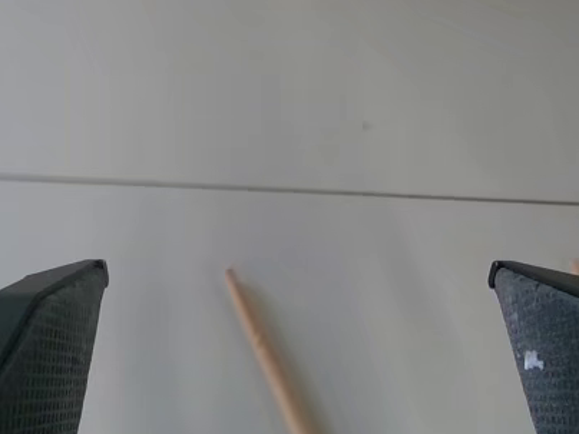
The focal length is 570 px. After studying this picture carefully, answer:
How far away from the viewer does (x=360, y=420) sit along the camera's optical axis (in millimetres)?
180

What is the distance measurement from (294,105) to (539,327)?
0.18 meters

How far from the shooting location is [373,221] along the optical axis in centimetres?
22.4

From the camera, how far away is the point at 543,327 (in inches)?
3.46

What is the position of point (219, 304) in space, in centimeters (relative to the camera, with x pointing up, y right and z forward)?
(-3.0, -2.4, 19.3)

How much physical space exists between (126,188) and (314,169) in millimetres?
75

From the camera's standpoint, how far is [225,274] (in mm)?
200

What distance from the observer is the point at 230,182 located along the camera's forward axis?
221 mm

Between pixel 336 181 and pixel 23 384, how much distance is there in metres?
0.18

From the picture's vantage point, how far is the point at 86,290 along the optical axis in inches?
3.56

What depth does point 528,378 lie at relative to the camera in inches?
3.74

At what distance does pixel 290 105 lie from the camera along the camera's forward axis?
248 millimetres

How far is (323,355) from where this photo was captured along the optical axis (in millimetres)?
190

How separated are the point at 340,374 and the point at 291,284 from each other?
0.04 meters

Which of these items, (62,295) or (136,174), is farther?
(136,174)

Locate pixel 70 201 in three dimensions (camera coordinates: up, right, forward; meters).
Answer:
(0.006, -0.080, 0.204)

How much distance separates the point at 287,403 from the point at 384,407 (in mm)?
32

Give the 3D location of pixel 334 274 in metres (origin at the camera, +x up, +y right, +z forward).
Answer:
(-0.021, 0.016, 0.208)

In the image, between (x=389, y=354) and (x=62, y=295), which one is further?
(x=389, y=354)

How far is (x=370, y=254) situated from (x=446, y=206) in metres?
0.04
